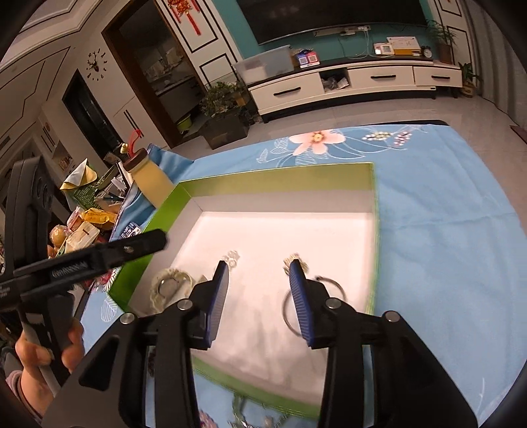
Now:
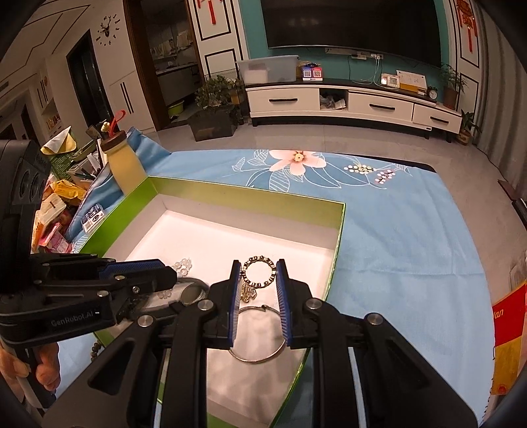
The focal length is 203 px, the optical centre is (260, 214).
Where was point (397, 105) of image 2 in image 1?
[397, 71]
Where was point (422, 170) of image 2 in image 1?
[436, 126]
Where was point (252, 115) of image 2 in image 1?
[261, 113]
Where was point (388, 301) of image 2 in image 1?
[432, 251]
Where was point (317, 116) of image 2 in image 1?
[324, 99]
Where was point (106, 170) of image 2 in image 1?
[134, 188]
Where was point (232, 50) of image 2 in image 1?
[224, 55]
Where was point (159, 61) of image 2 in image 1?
[156, 82]
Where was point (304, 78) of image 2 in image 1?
[301, 66]
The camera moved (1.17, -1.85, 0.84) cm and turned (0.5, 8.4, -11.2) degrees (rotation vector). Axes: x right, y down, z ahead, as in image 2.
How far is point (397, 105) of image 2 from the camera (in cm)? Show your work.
Same point in image 1: (397, 71)
Lens distortion: too large to triangulate
Depth by eye ≈ 120.9 cm
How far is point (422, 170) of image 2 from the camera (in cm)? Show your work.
Same point in image 1: (436, 126)
Lens distortion: too large to triangulate
Depth by eye ≈ 30.7 cm
